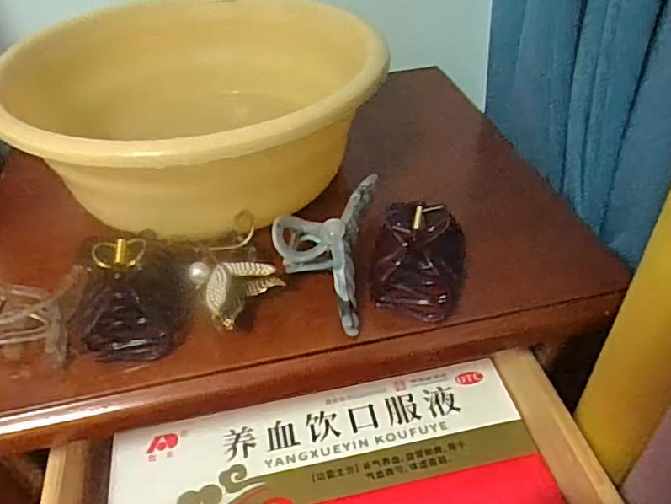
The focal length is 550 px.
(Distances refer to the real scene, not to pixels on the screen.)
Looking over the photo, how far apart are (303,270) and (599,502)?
0.832 feet

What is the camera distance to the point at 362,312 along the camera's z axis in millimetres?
378

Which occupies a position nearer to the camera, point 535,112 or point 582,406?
point 582,406

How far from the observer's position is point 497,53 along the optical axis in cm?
53.3

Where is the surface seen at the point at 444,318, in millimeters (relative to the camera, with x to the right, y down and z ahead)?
(70, 43, 359)

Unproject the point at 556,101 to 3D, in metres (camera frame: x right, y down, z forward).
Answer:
(0.179, -0.122, 0.449)

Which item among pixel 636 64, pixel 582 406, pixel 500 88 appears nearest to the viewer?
pixel 636 64

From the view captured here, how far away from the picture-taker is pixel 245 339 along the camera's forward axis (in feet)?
1.263

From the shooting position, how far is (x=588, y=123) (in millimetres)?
418

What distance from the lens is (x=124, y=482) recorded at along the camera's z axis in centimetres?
42.4

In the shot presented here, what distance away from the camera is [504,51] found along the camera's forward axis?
1.704ft

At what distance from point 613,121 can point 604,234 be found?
0.307 ft

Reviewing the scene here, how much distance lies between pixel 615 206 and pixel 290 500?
328 mm

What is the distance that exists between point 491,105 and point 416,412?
323 mm

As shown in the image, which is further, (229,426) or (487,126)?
(487,126)

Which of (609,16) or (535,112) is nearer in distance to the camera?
(609,16)

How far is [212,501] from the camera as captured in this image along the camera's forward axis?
1.358ft

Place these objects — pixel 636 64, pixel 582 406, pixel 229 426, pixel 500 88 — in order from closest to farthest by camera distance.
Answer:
pixel 636 64, pixel 582 406, pixel 229 426, pixel 500 88

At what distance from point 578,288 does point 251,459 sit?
0.922 ft

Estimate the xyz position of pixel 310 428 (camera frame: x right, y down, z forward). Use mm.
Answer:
(-21, 145, 455)

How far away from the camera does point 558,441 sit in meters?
0.412

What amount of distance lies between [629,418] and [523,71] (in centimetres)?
30.2

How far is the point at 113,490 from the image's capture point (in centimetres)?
42.0
